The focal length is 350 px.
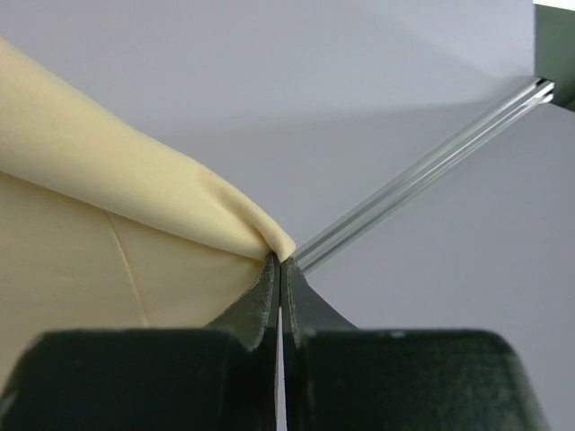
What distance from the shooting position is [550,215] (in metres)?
0.440

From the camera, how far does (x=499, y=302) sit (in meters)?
0.417

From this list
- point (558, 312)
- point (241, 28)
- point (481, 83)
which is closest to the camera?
point (241, 28)

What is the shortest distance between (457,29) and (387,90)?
0.106 metres

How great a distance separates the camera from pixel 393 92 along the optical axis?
1.393 ft

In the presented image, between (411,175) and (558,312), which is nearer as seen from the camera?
(558,312)

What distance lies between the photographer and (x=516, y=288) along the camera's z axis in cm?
41.7

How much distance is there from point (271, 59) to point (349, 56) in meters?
0.089

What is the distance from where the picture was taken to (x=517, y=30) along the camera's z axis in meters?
0.445

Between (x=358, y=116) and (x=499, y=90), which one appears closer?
(x=358, y=116)

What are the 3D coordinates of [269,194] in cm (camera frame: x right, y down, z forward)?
(-2.1, -2.8, 44.5)

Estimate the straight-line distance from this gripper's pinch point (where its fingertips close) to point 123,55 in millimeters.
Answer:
258

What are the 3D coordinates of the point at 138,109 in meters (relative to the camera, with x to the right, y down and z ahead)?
(-0.139, -0.101, 0.329)

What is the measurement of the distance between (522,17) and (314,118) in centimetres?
29.9

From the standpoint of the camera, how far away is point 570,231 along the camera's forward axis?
424 millimetres

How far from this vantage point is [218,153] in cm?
38.6

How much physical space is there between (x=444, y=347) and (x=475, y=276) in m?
0.472

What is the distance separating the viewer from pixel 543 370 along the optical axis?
1.209ft

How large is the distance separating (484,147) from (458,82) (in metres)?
0.115

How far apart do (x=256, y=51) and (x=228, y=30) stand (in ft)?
0.107

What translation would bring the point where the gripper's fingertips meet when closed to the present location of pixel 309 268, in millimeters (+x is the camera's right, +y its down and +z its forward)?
(37, 56, 377)

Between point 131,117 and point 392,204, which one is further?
point 392,204

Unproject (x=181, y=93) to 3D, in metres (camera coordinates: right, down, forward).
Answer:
(-0.100, -0.118, 0.335)

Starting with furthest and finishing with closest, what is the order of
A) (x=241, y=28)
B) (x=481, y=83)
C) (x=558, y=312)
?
(x=481, y=83) > (x=558, y=312) > (x=241, y=28)

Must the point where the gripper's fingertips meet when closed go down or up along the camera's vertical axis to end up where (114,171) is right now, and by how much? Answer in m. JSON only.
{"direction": "up", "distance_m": 0.039}

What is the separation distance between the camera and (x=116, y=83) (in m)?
0.309

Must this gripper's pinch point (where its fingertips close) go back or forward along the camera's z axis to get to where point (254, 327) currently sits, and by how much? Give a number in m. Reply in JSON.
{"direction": "back", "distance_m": 0.071}
